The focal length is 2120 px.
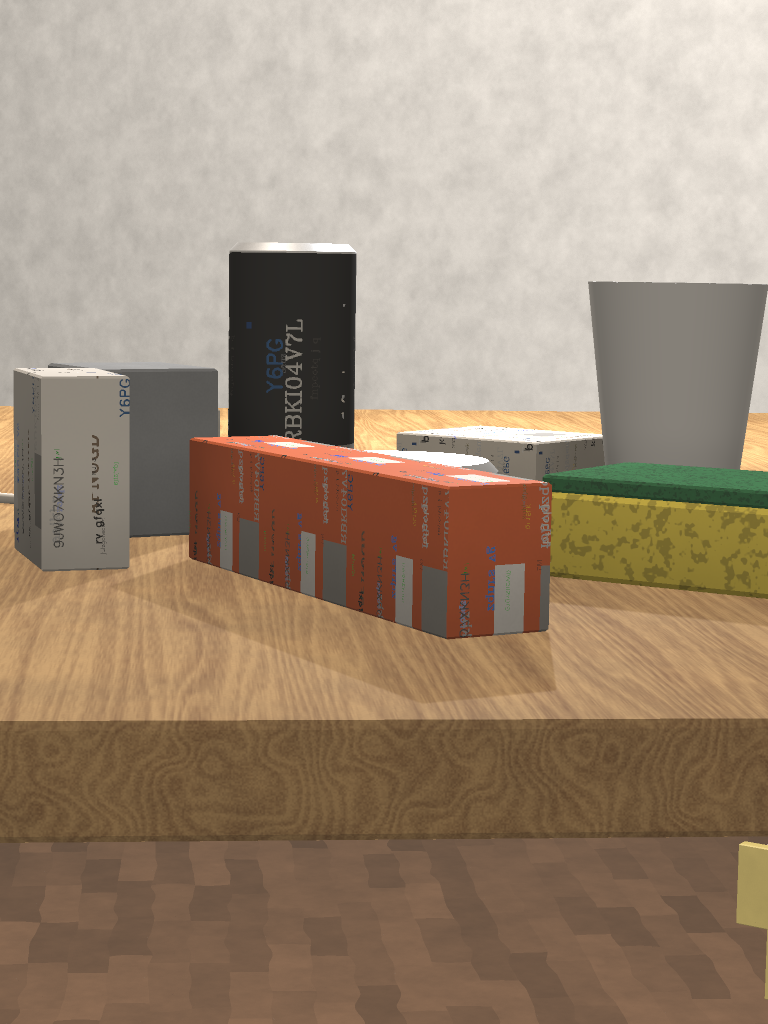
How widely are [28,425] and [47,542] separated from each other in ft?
0.16

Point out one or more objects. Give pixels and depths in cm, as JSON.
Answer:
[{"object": "cup", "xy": [676, 369], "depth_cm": 95.1}]

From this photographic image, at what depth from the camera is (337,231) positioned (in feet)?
12.98

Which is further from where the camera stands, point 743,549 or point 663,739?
point 743,549

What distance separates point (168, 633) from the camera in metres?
0.63

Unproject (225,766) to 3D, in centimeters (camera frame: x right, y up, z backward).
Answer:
(-3.8, -6.2, -51.3)

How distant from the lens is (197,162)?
4129mm

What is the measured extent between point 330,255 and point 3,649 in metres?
0.51

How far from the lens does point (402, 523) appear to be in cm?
65.0

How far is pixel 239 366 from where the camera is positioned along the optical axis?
108.7cm

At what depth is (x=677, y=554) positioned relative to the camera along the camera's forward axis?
2.407 ft

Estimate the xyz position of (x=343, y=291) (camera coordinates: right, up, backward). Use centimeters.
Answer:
(-2.1, 11.3, -108.4)

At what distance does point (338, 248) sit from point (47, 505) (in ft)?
1.20

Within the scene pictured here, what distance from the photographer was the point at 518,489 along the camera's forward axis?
25.03 inches

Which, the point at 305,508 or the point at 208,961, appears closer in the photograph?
the point at 305,508

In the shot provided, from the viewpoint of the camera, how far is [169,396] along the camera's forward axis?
0.86m

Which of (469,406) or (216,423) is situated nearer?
(216,423)

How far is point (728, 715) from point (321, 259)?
1.919ft
